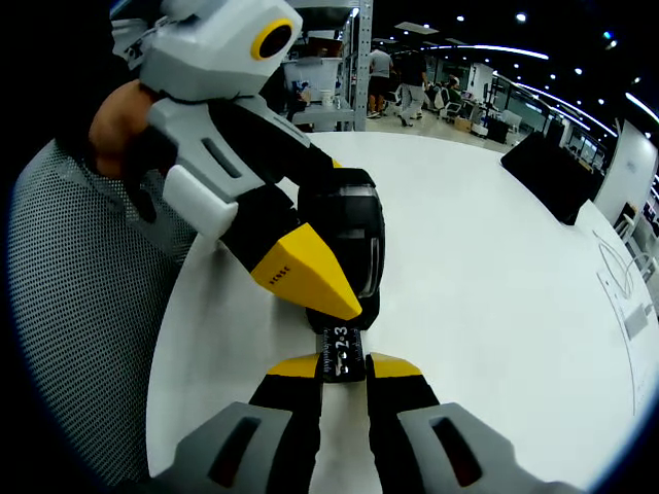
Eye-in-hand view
For this image, determine the depth of point (432, 131).
Answer:
3090 mm
For this image, determine the depth of the blade at (339, 349).
Answer:
115 mm
For this image, determine the depth of the black tape measure at (349, 232).
Answer:
98 mm
For this image, determine the depth of point (221, 138).
Answer:
80 mm
For this image, determine the depth of point (222, 247).
Answer:
192 mm
For this image, determine the depth of point (324, 302).
Answer:
94 mm
